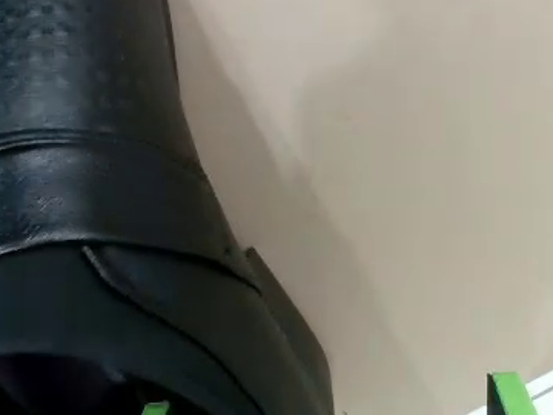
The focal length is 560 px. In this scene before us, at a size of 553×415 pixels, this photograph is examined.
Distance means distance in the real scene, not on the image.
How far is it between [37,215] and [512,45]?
0.139 meters

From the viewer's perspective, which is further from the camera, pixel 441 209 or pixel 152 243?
pixel 441 209

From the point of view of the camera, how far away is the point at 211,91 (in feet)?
0.563

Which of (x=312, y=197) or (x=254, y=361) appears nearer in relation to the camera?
(x=254, y=361)

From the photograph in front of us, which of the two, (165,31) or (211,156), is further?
(211,156)

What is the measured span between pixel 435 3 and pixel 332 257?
8.9 cm

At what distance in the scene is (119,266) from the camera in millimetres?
112

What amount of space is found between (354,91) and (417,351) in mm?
98

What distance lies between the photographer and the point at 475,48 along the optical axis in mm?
157

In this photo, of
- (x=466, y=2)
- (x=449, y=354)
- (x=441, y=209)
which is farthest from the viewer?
(x=449, y=354)

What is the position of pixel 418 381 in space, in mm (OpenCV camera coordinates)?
(54, 67, 203)

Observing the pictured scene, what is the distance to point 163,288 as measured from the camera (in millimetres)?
116

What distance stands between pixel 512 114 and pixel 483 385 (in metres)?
0.107

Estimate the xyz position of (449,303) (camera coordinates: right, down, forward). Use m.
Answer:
(0.061, 0.034, 0.189)

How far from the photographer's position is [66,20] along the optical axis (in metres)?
0.130

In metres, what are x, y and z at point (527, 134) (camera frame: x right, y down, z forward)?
(0.079, -0.024, 0.164)

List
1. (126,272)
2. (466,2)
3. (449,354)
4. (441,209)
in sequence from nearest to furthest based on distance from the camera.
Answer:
(126,272)
(466,2)
(441,209)
(449,354)

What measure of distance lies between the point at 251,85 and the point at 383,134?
0.143ft

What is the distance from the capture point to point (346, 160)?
175mm

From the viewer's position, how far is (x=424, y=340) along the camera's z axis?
0.642ft

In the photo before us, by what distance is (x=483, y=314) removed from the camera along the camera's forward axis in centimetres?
18.9

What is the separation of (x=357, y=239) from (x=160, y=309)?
8.9 centimetres

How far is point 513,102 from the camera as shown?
161mm
